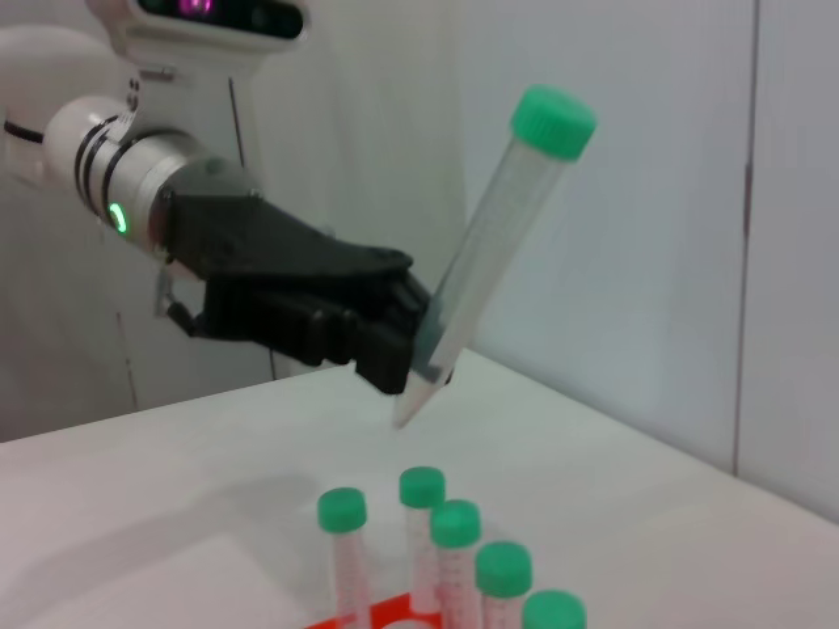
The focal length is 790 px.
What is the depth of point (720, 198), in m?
0.567
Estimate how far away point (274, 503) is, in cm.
61.8
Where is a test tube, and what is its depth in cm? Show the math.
Location: (502, 562)
Edge pixels: (477, 585), (531, 585)
Size in the image = 531 - 477 = 54 px
Physical size ≈ 1.8 cm
Depth = focal length · physical size / size in the image = 790 · 1.8 / 54 = 26.3 cm
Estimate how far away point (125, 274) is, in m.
2.098
